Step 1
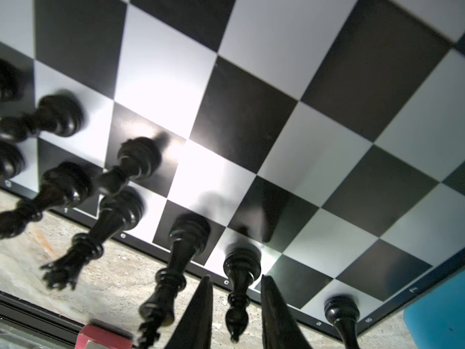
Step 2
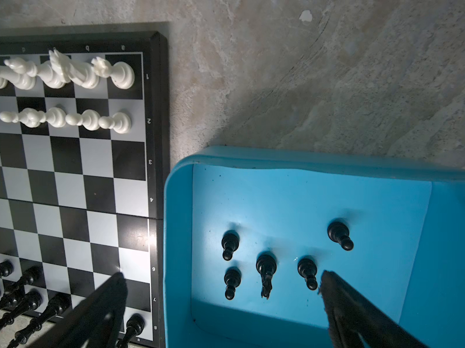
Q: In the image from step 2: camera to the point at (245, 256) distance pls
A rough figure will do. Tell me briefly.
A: The scene depth at the point at (245, 256) is 18 cm.
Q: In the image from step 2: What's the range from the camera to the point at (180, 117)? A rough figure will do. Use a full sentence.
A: The distance between the lens and the point at (180, 117) is 17 cm.
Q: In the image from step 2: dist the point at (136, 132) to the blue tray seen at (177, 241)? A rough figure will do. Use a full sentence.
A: The point at (136, 132) and the blue tray seen at (177, 241) are 9 cm apart.
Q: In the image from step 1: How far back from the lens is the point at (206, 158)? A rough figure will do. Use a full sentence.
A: Measured from the camera, the point at (206, 158) is 9 cm away.
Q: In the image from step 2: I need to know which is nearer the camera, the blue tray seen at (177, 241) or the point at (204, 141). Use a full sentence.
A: Between the point at (204, 141) and the blue tray seen at (177, 241), the nearer to the camera turns out to be the blue tray seen at (177, 241).
